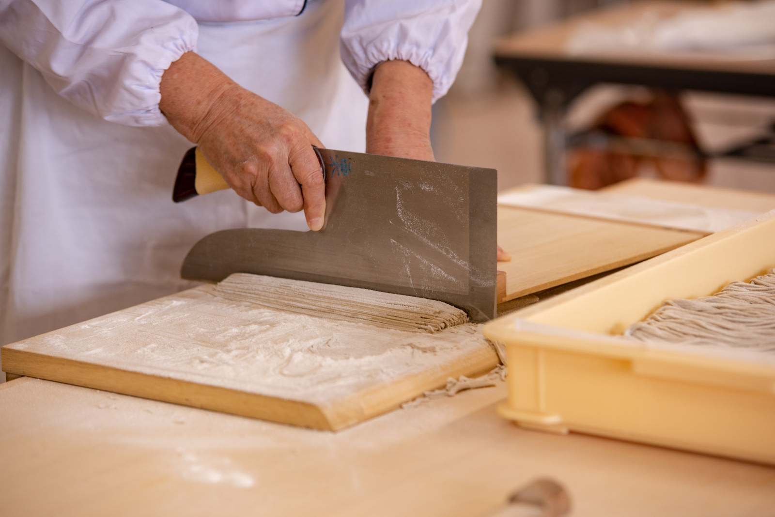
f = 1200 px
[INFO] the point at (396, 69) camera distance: 53 inches
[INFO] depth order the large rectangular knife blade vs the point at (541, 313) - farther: the large rectangular knife blade
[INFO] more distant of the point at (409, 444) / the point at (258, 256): the point at (258, 256)
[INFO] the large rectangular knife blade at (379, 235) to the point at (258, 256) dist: 6 inches
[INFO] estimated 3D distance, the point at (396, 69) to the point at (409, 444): 21 inches
